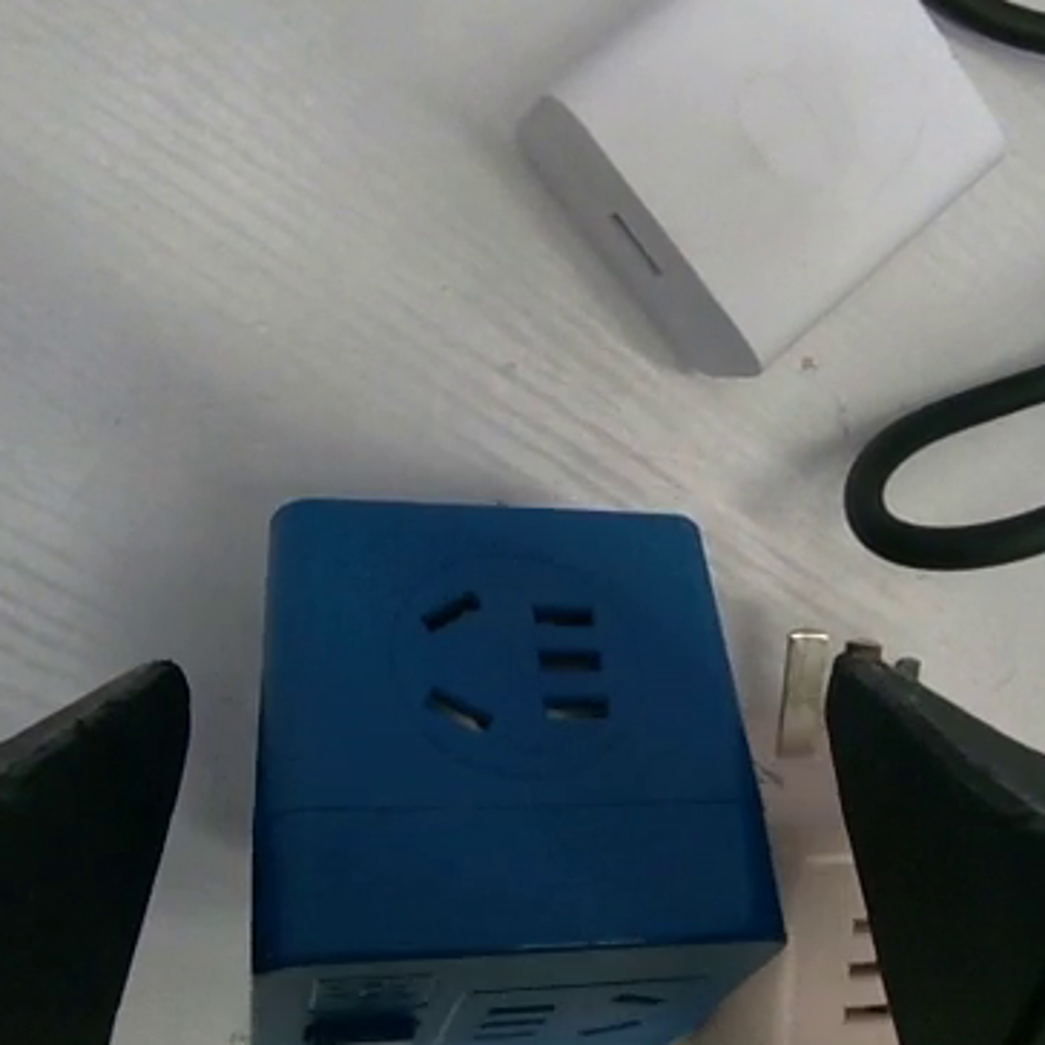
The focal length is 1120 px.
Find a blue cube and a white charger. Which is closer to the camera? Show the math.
Blue cube: at (512, 859), depth ≈ 12.5 cm
White charger: at (767, 133), depth ≈ 16.7 cm
Comparison: 12.5 < 16.7
Answer: blue cube
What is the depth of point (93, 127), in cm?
17.2
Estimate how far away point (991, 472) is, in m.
0.21
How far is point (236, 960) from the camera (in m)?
0.19
